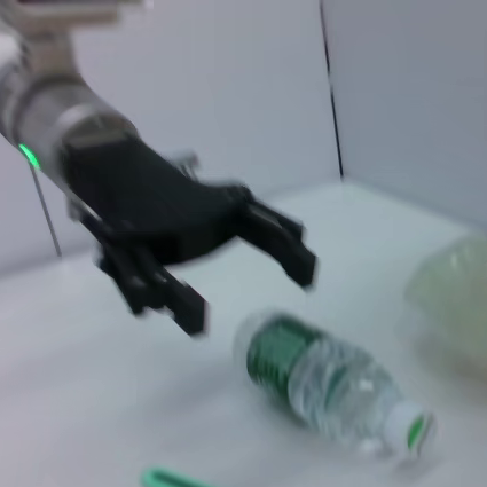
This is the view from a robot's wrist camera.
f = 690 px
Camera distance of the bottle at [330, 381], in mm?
Around 450mm.
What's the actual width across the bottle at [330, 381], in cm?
I'd put it at 6cm.
